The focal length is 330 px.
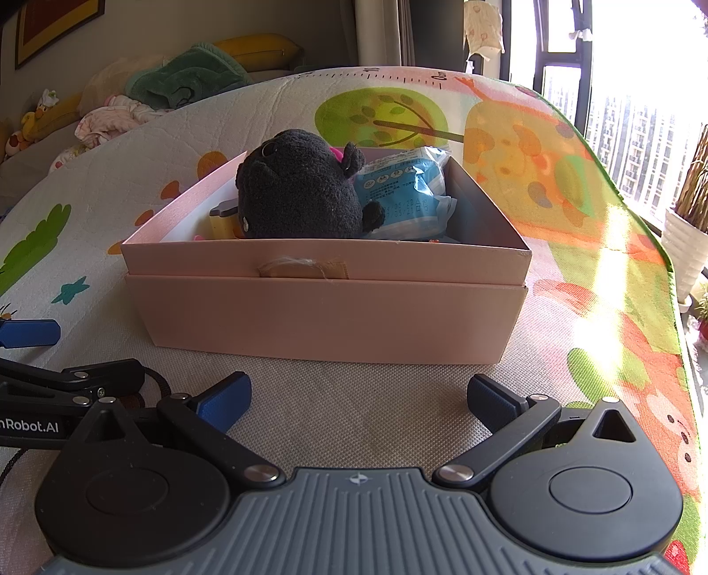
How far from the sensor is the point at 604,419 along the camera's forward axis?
68 millimetres

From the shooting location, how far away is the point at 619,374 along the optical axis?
0.173 meters

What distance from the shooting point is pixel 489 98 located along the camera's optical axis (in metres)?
0.381

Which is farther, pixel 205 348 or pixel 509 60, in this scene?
pixel 509 60

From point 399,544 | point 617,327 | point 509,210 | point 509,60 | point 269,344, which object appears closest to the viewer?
point 399,544

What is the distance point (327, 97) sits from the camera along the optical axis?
0.367m

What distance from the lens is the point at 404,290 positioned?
5.38 inches

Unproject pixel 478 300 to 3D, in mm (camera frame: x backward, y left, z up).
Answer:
(-138, -52, -1)

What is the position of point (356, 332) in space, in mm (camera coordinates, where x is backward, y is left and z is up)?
(-153, 1, -16)

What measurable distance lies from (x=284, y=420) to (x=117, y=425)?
85 millimetres

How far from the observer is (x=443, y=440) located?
5.18 inches

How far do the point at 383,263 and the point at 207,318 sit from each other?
9.2 centimetres

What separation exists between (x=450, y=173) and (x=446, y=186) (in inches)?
0.56

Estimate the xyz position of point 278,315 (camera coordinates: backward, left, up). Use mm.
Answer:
(-149, 37, -8)

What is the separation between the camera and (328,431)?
136mm

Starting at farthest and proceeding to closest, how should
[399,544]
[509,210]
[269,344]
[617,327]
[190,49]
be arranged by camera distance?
[190,49], [509,210], [617,327], [269,344], [399,544]

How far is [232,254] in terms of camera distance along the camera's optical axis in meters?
0.133

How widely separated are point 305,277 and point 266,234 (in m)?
0.048

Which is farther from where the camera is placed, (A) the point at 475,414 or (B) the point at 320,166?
(B) the point at 320,166

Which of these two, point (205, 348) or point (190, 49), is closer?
point (205, 348)

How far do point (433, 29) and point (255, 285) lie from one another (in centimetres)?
97.6

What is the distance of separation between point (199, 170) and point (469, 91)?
0.379 m

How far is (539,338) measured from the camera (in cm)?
18.5
